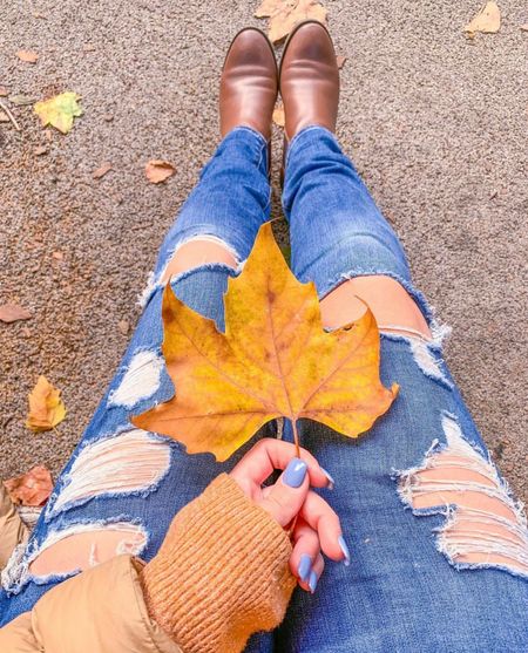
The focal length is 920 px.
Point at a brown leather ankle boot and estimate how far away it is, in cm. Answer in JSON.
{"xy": [309, 80], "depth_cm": 138.2}
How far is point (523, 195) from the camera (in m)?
1.388
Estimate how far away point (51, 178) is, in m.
1.393
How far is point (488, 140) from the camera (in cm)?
141.6
